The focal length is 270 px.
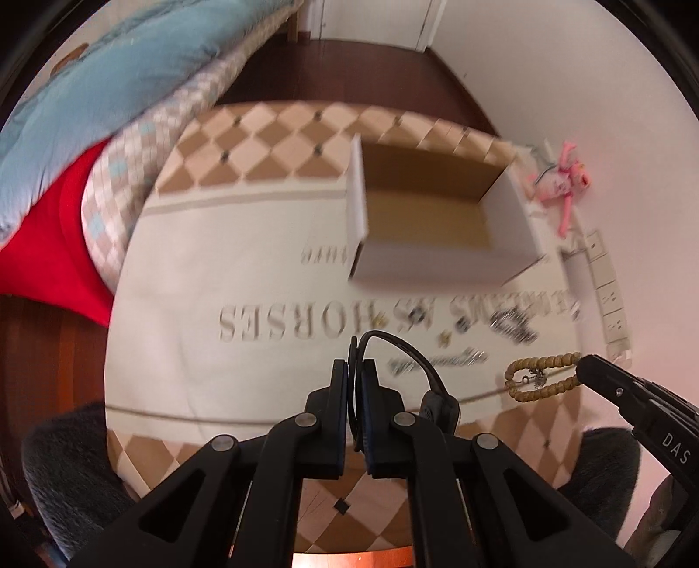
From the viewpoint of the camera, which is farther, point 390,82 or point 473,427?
point 390,82

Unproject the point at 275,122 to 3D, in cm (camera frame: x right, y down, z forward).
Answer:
(-10.9, -25.0, 31.4)

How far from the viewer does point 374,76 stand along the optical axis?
1182 millimetres

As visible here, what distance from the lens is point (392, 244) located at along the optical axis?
0.193m

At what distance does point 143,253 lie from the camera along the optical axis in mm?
230

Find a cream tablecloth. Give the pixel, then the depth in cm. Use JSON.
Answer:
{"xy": [218, 261], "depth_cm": 24.0}

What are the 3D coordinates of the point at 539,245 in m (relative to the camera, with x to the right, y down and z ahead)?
(0.183, -0.050, 0.211)

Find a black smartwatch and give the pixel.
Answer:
(439, 408)

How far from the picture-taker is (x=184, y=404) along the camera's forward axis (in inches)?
7.56

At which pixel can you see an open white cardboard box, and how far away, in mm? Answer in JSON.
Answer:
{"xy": [437, 227], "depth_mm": 282}

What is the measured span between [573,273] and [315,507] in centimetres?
99.0

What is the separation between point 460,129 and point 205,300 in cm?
45.6

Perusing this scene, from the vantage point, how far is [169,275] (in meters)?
0.228

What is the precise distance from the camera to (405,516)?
7.23 inches

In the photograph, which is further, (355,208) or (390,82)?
(390,82)

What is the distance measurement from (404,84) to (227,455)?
174.3cm

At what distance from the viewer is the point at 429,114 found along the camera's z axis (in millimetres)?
1097

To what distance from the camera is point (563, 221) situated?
0.641 m

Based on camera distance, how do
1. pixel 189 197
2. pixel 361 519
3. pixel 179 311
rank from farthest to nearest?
pixel 189 197 > pixel 179 311 > pixel 361 519

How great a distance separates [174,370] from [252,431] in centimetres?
9.1
